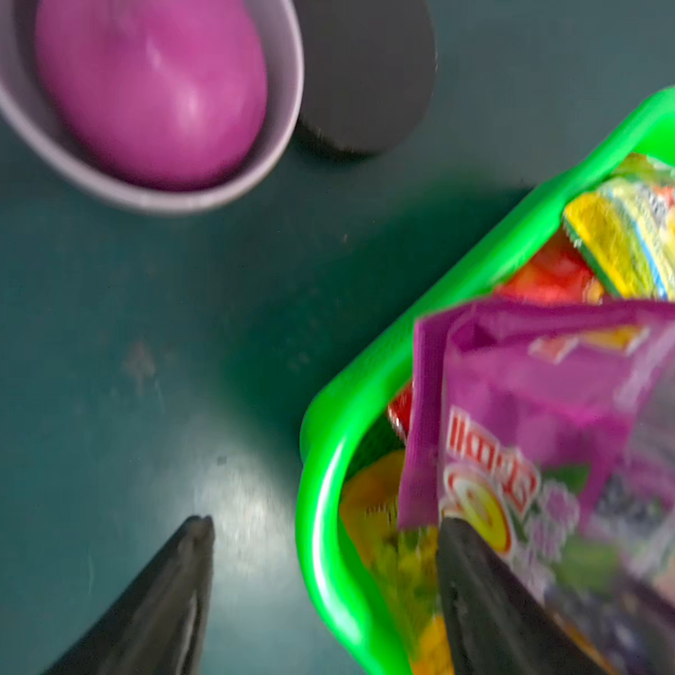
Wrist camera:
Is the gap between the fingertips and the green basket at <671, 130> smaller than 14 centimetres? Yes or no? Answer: no
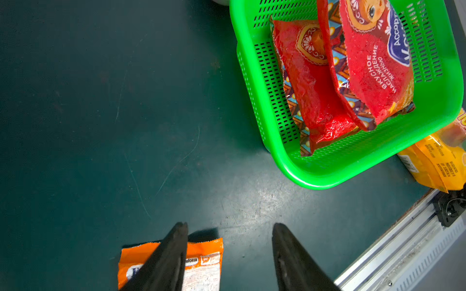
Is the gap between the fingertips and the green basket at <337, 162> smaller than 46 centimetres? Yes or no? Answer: yes
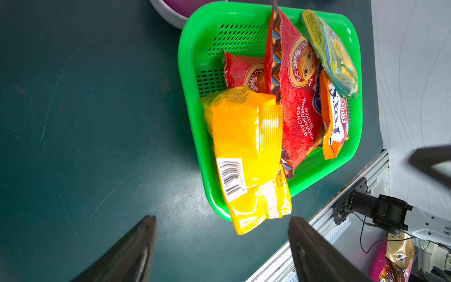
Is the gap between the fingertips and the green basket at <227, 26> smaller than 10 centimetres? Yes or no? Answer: no
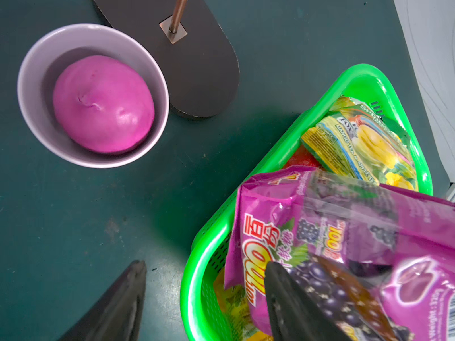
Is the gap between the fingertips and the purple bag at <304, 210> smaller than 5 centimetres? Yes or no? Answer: no
